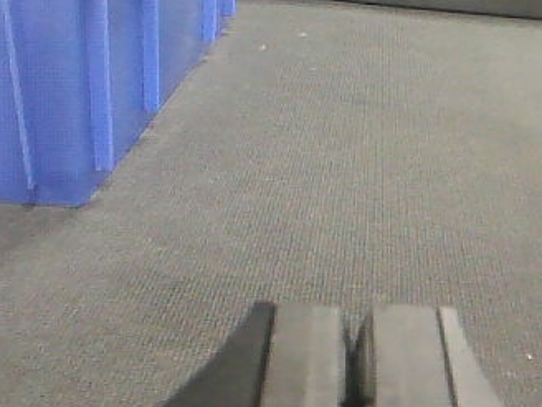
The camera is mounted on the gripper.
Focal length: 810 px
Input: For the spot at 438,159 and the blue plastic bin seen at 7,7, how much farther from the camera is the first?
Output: About 0.14 metres
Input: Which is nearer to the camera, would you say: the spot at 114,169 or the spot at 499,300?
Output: The spot at 499,300
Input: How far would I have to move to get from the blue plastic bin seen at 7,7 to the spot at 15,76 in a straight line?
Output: About 0.03 metres
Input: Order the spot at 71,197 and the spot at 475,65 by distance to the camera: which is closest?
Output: The spot at 71,197
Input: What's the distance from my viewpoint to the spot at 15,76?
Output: About 0.40 metres
